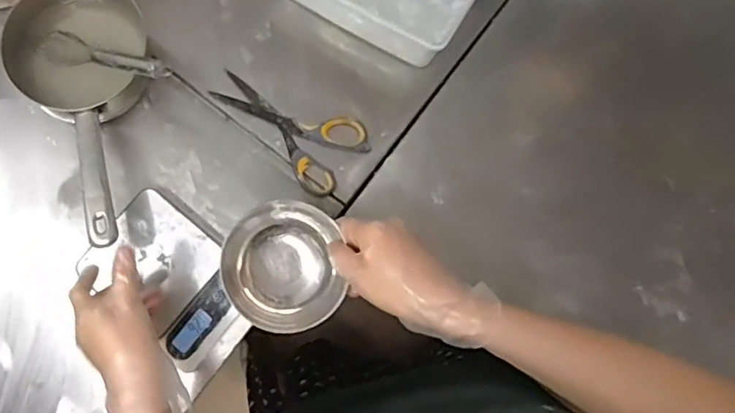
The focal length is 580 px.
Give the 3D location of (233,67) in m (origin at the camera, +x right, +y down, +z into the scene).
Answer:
(-0.166, -0.170, 0.679)

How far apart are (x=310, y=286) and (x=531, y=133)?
0.353 m

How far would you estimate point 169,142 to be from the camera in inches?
25.82

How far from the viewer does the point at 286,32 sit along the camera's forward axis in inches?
27.66

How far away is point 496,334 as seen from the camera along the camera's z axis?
46.2 centimetres

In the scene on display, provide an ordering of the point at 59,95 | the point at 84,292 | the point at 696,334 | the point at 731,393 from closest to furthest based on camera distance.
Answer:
the point at 731,393, the point at 84,292, the point at 59,95, the point at 696,334

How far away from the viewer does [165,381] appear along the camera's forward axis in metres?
0.447

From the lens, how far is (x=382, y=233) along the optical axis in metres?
0.495

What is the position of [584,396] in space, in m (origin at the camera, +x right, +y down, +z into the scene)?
(0.148, 0.133, 0.458)

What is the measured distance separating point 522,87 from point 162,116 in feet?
1.429

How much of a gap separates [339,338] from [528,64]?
0.668m

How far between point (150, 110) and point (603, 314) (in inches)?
22.38

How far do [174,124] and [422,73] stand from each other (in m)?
0.307

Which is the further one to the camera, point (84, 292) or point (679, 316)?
point (679, 316)

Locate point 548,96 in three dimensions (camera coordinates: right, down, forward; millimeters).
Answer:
(209, -135, 738)

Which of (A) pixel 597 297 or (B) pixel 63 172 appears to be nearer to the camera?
(B) pixel 63 172

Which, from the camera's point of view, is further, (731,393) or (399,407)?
(399,407)

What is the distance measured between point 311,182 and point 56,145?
12.52 inches

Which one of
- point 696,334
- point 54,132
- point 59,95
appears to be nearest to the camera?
point 59,95

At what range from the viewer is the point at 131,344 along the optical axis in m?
0.442

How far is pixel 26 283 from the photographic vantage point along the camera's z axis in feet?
1.969

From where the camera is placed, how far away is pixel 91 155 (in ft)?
1.786

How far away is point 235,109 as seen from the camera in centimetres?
66.8
